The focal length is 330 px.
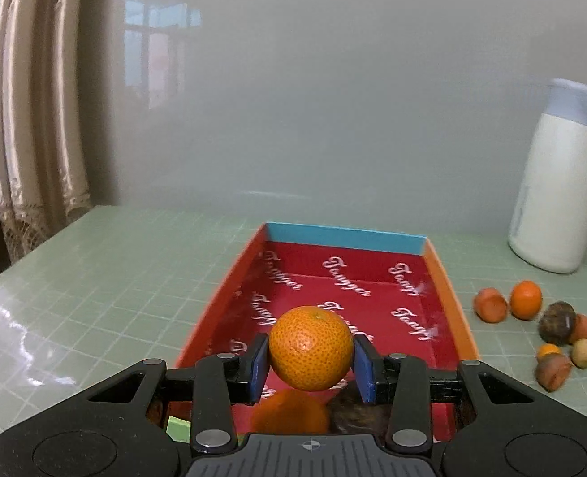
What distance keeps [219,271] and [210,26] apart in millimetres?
400

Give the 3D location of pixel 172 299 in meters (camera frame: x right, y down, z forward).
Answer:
(-0.119, 0.058, 0.308)

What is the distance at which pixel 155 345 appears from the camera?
0.247 m

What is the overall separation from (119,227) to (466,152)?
1.787ft

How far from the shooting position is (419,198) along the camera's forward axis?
498 millimetres

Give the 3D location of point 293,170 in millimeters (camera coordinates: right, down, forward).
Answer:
(-1, -109, 525)

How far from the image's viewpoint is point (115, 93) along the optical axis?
0.529m

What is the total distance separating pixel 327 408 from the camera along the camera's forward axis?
6.66 inches

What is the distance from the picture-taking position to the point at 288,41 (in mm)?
447

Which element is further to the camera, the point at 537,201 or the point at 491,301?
the point at 537,201

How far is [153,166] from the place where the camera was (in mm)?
573

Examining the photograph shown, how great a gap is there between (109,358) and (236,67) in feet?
1.465

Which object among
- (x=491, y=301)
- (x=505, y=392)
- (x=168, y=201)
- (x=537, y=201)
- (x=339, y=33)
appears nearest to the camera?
(x=505, y=392)

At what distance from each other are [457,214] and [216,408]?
513 mm

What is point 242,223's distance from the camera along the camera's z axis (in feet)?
1.585

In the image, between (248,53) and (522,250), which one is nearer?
(522,250)

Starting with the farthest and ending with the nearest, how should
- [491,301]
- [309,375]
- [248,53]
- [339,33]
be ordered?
[248,53], [339,33], [491,301], [309,375]

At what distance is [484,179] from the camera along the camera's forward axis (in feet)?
1.514

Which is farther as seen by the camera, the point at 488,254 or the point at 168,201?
the point at 168,201

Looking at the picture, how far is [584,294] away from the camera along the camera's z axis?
1.010 feet

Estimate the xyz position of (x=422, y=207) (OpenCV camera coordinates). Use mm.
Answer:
(203, -51, 502)

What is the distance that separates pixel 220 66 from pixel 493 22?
43.6 centimetres

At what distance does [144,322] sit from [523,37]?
628 mm
